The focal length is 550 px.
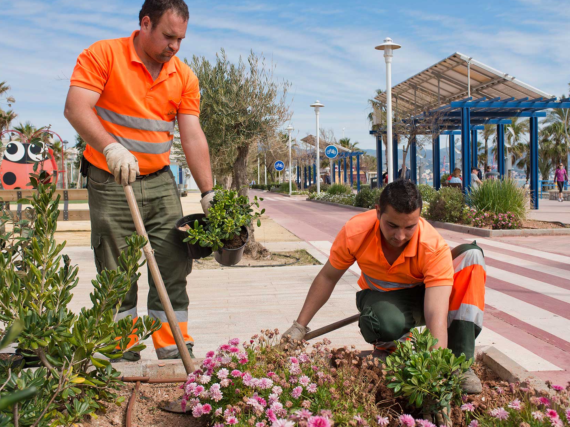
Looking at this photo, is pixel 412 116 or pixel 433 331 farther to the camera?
pixel 412 116

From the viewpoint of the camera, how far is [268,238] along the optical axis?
11.6m

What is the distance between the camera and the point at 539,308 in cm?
500

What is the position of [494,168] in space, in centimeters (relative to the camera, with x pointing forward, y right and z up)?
(2978, 1134, 245)

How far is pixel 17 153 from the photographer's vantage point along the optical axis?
12.1 m

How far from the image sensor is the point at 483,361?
2751mm

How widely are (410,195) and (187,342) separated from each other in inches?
56.0

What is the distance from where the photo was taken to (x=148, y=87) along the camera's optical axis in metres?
2.93

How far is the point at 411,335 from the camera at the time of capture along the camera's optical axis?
2.21 metres

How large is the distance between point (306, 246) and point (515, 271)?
4031mm

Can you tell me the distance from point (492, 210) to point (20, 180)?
10727 mm

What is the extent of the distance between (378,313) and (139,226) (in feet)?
3.88

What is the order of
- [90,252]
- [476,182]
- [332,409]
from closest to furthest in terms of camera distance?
1. [332,409]
2. [90,252]
3. [476,182]

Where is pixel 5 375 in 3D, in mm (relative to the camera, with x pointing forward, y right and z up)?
(2013, -1026, -594)

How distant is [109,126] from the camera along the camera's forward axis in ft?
9.53

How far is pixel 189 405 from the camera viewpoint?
2109 mm

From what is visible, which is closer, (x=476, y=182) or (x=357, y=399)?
(x=357, y=399)

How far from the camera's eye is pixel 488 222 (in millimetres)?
11784

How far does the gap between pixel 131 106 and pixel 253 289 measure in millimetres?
3480

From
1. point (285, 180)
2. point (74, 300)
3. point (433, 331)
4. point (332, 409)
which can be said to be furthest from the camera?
point (285, 180)

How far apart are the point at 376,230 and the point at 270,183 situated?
60464mm

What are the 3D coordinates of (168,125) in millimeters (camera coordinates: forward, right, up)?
(3083, -656, 494)

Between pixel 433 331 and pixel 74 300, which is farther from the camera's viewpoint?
pixel 74 300
